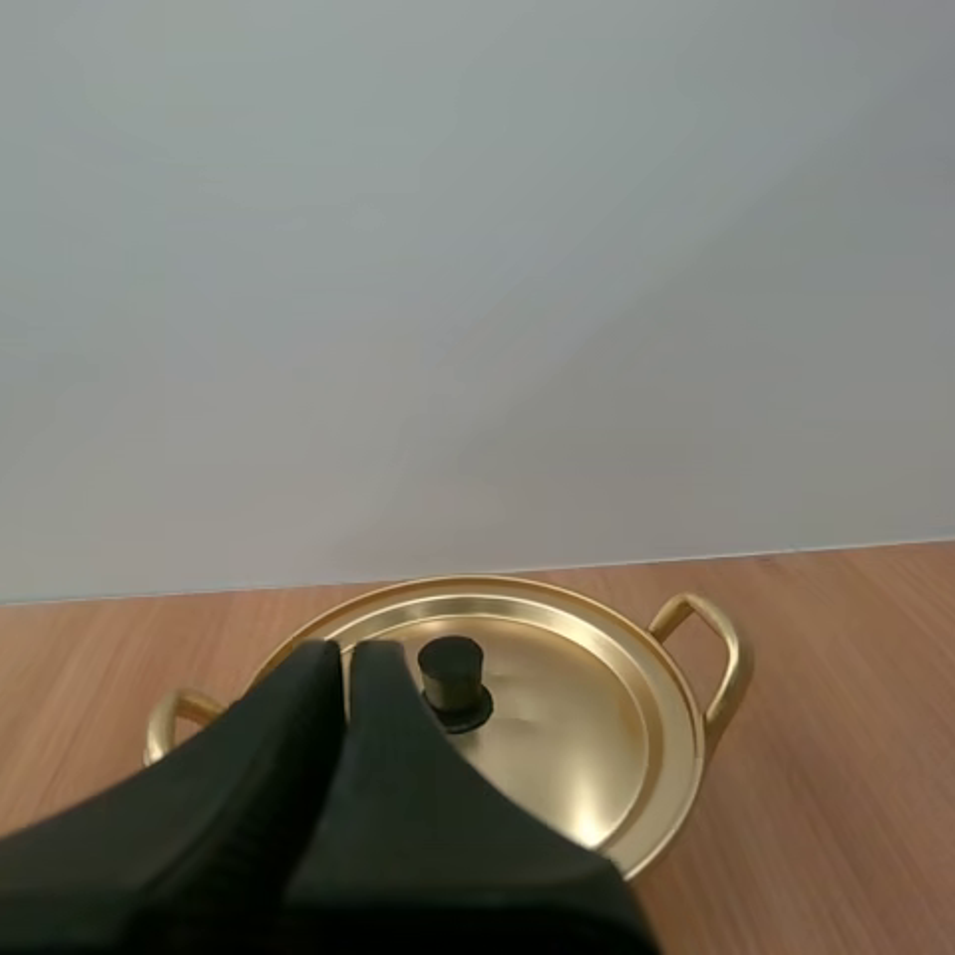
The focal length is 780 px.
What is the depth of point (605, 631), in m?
0.31
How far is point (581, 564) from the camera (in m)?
0.48
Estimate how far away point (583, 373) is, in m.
0.42
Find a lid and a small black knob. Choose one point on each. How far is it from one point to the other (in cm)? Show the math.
Lid: at (554, 695), depth ≈ 28.5 cm
Small black knob: at (456, 697), depth ≈ 26.9 cm
Offset in the image plane ≈ 3.7 cm
Depth offset = 28.5 − 26.9 = 1.6 cm
Total distance = √(offset in the image plane² + depth offset²) = √(3.7² + 1.6²) = 4.0 cm
